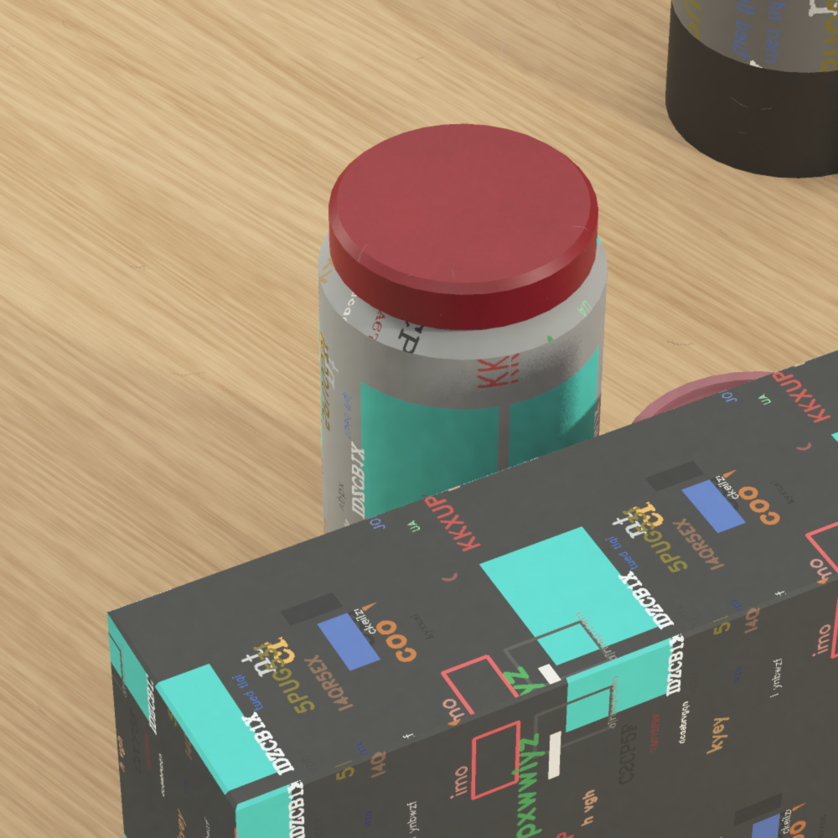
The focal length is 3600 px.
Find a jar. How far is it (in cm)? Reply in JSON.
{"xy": [455, 315], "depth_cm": 85.9}
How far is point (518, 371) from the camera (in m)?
0.871
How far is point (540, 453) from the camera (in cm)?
89.4
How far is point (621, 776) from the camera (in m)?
0.747
